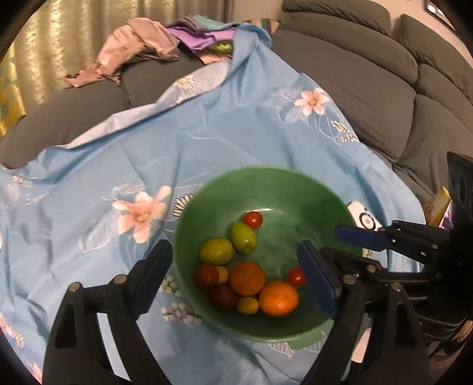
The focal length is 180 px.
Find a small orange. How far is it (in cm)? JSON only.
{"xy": [278, 297], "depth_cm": 16.7}
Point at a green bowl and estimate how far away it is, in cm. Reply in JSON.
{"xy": [298, 207], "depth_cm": 24.4}
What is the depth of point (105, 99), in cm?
35.1
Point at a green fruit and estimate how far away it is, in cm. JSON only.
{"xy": [215, 251], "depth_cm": 21.0}
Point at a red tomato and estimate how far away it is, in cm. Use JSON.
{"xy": [253, 218], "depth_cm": 24.9}
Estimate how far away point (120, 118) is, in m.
0.382
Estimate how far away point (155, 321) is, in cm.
17.0
